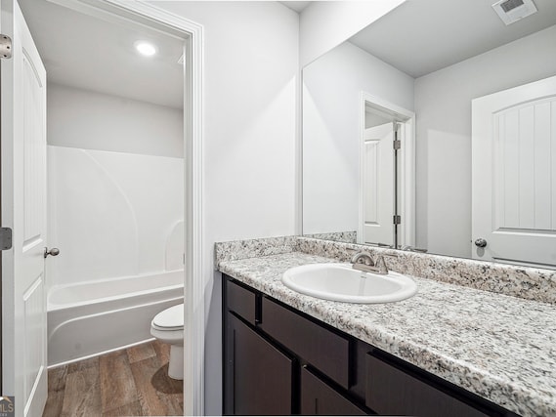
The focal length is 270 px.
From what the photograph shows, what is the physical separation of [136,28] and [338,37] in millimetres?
1023

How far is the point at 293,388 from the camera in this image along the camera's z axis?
0.90 m

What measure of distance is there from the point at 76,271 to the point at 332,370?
8.92 ft

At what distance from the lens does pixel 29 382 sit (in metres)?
1.15

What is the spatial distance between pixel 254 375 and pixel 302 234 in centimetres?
82

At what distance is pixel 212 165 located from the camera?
52.9 inches

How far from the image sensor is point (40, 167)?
1331 millimetres

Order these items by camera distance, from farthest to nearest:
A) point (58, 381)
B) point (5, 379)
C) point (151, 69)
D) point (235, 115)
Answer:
1. point (151, 69)
2. point (58, 381)
3. point (235, 115)
4. point (5, 379)

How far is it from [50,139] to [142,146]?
798 millimetres

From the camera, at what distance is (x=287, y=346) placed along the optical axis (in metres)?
0.93

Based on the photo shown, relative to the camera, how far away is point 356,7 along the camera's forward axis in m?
1.38

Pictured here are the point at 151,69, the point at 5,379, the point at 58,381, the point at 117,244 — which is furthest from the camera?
the point at 117,244

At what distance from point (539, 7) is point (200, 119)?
1278 mm

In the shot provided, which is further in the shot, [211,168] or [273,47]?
[273,47]

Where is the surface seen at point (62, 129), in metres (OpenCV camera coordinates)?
(-2.05, -0.75, 2.44)

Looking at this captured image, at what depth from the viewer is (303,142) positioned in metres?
1.68

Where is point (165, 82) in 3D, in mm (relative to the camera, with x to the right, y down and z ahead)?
(-1048, -1170, 2439)

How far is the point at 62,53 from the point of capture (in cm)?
190

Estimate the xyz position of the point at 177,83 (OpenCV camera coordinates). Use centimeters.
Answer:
(-95, -117, 246)

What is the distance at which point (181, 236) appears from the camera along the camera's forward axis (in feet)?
10.2

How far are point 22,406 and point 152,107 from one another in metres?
2.77

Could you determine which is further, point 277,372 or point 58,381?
point 58,381

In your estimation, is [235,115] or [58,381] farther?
[58,381]
